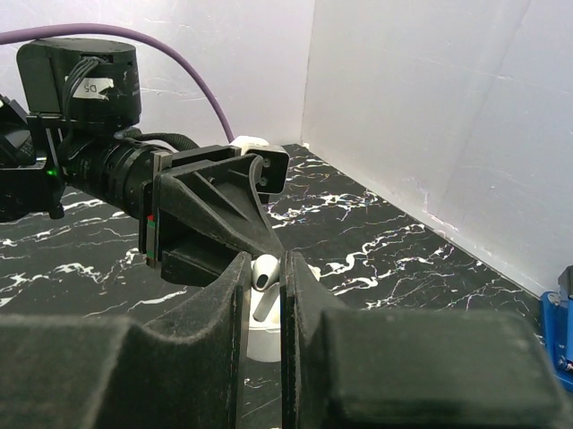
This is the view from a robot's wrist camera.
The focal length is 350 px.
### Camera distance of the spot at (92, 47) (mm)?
229 millimetres

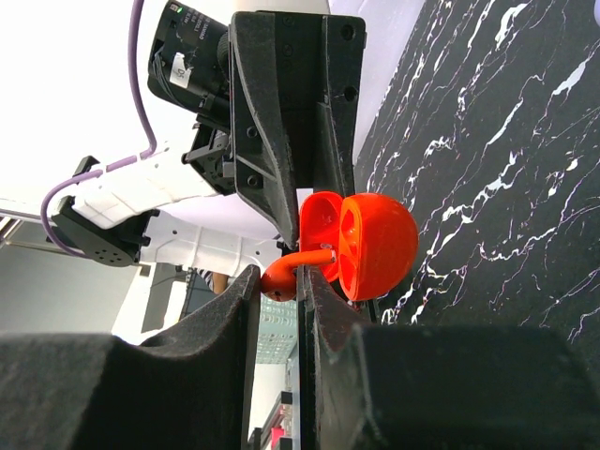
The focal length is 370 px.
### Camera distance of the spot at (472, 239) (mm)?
348 millimetres

